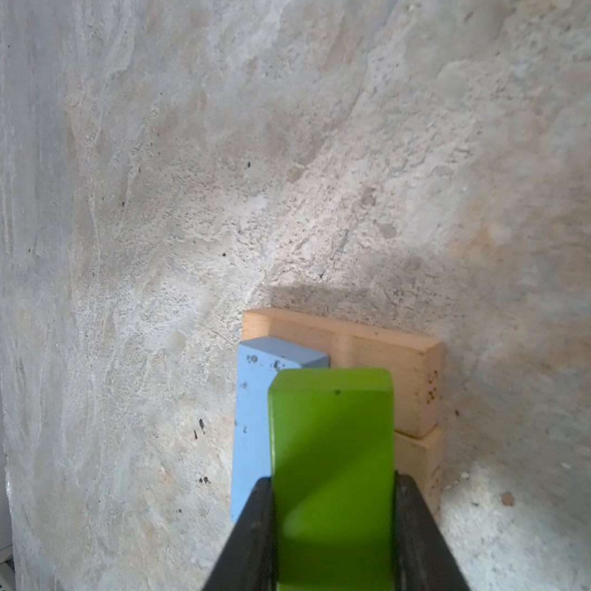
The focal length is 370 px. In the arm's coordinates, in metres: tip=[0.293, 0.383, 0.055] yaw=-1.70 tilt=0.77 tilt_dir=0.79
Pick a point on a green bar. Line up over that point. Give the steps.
Green bar: at (328, 409)
Going straight down, the gripper lands at: (332, 500)
Error right in the picture ≈ 0.005 m
Error up in the picture ≈ 0.025 m
Picture right, in the arm's axes = (cos(yaw), sin(yaw)) = (cos(-1.70), sin(-1.70)) = (-0.129, -0.992)
Picture up, in the arm's axes = (-sin(yaw), cos(yaw)) = (0.992, -0.129)
Move = error right × picture right + error up × picture up = 0.005 × (-0.129, -0.992) + 0.025 × (0.992, -0.129) = (0.024, -0.008) m
Goal = tip + move = (0.293, 0.383) + (0.024, -0.008) = (0.317, 0.375) m
Length of the move = √(0.024² + (-0.008)²) = 0.025 m
Lined up already (within 0.02 m)? 0.025 ≥ 0.02, so no
